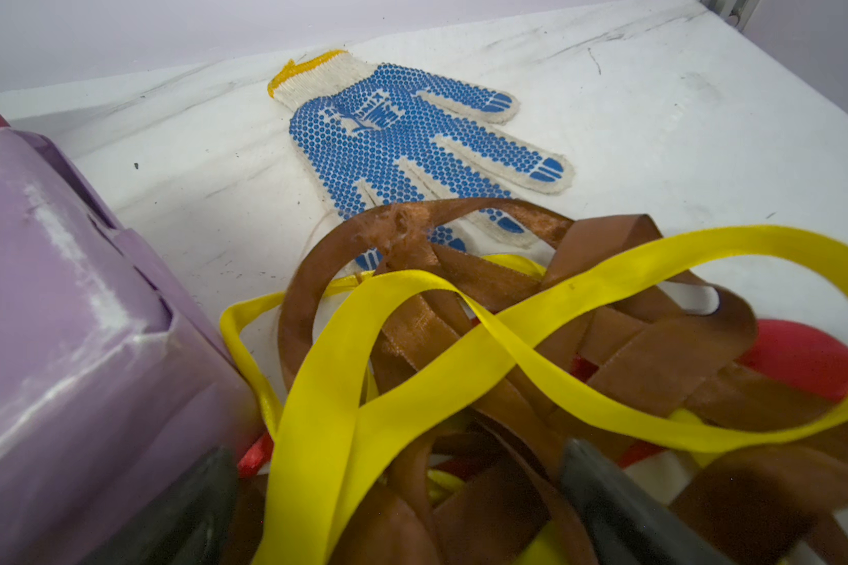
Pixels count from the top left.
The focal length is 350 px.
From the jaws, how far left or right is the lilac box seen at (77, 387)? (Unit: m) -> Left by 0.060 m
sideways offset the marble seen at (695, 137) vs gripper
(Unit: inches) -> Right by 6.6 in
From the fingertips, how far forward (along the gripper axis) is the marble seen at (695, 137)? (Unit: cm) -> 14.2 cm
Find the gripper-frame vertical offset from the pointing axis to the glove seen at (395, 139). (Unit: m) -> Up by 0.057 m
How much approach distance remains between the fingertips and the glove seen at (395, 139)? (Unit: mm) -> 166 mm
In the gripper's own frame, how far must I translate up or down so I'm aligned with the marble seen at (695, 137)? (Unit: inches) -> Up by 2.4 in
